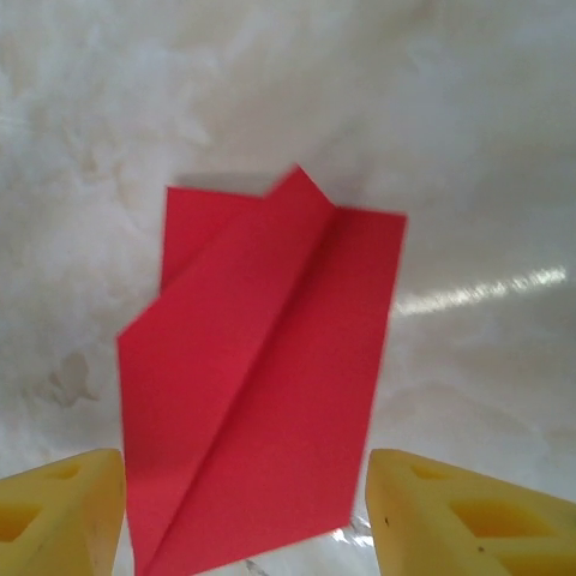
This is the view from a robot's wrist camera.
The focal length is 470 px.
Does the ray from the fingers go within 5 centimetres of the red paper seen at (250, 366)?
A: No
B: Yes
B
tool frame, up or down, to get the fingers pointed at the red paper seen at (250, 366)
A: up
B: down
B
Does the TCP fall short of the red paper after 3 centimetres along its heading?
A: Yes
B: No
A
